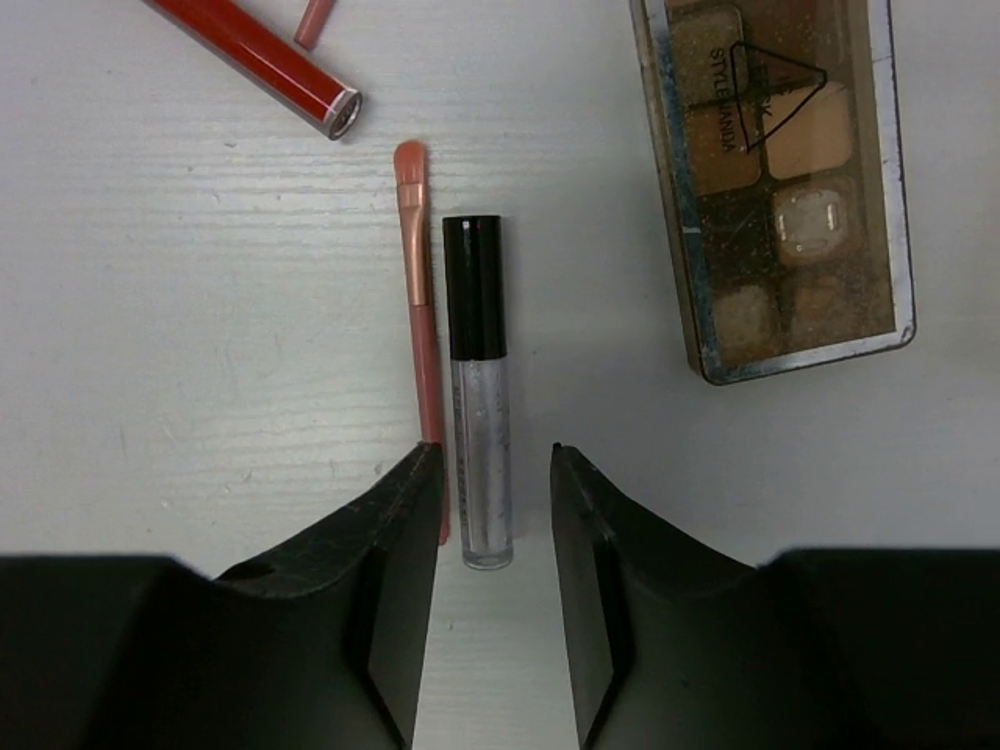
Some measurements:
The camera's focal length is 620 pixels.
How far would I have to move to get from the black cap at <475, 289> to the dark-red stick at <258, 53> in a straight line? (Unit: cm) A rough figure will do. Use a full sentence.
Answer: As the crow flies, the black cap at <475, 289> to the dark-red stick at <258, 53> is 7cm.
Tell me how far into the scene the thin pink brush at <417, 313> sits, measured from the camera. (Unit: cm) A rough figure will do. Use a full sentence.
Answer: From where the picture was taken, the thin pink brush at <417, 313> is about 15cm away.
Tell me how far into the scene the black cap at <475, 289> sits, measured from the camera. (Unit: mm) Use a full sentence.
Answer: From where the picture was taken, the black cap at <475, 289> is about 146mm away.
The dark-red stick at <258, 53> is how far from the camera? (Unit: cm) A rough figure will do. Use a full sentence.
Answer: From the lens, the dark-red stick at <258, 53> is about 14cm away.
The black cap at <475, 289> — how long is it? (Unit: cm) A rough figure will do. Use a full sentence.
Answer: The estimate for the length of the black cap at <475, 289> is 3cm.
